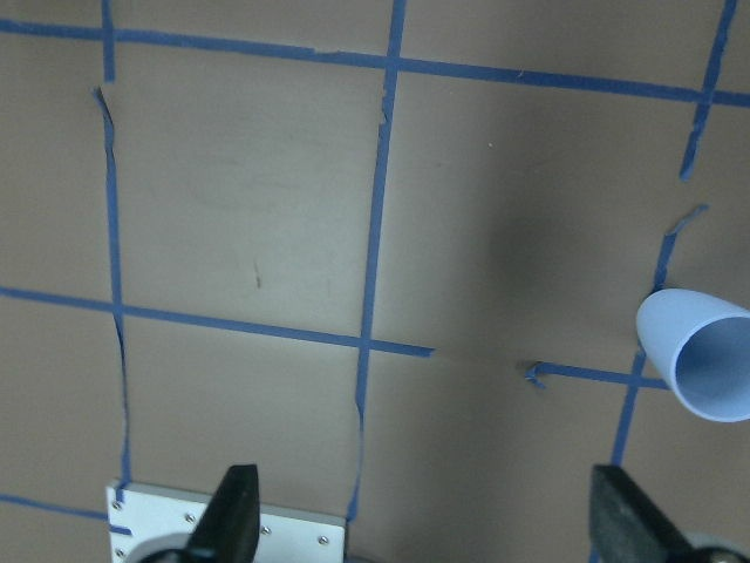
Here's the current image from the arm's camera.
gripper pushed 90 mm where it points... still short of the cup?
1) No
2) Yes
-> 2) Yes
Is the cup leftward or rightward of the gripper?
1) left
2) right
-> 2) right
